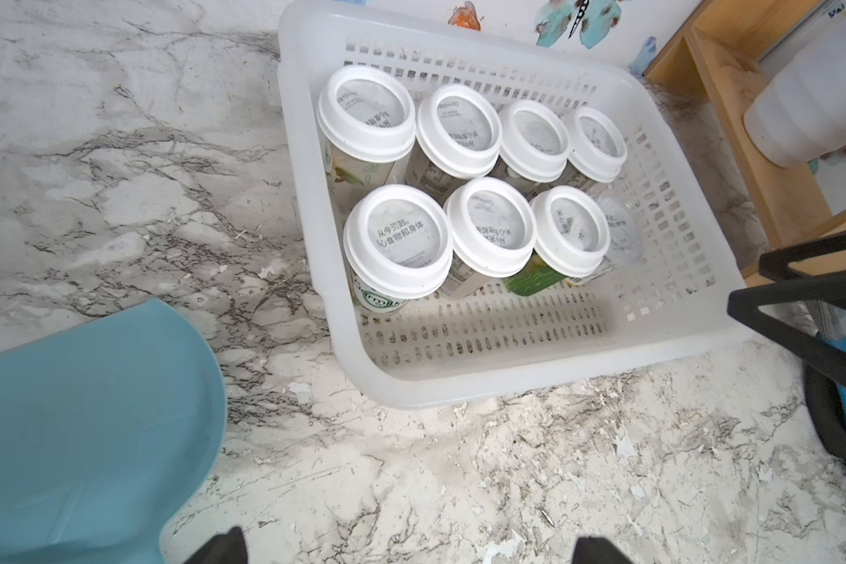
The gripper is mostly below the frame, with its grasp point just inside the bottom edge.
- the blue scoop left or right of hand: left
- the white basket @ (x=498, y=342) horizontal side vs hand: right
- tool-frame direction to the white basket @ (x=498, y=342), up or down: down
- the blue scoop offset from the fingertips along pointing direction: 0.103m
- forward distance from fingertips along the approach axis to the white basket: 0.244m
